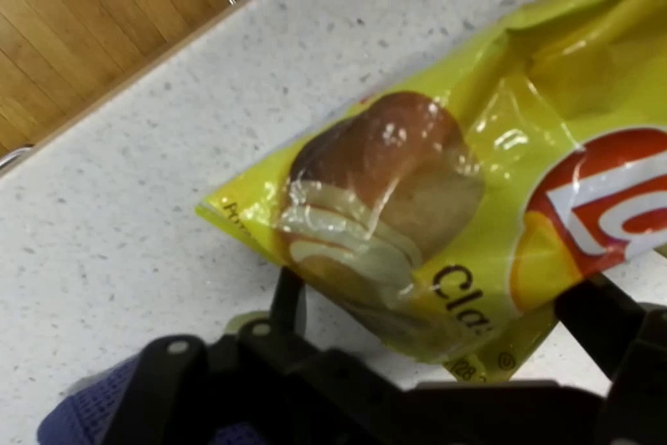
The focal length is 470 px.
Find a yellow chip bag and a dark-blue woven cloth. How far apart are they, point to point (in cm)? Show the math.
Yellow chip bag: at (553, 154), depth ≈ 10.1 cm
Dark-blue woven cloth: at (73, 425), depth ≈ 17.2 cm
Offset across the image ≈ 16.8 cm
Depth offset = 17.2 - 10.1 = 7.1 cm
Total distance = √(offset across the image² + depth offset²) = √(16.8² + 7.1²) = 18.2 cm
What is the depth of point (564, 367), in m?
0.206
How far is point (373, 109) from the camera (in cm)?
11.0
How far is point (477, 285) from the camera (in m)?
0.111
